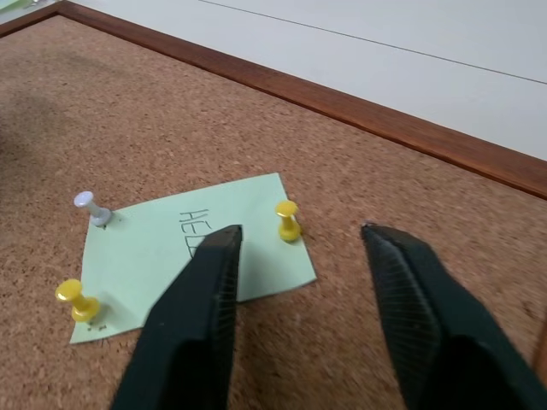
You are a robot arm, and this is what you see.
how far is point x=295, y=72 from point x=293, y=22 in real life 7.1 centimetres
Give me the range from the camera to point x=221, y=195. 13.2 centimetres
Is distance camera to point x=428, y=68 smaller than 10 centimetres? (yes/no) no
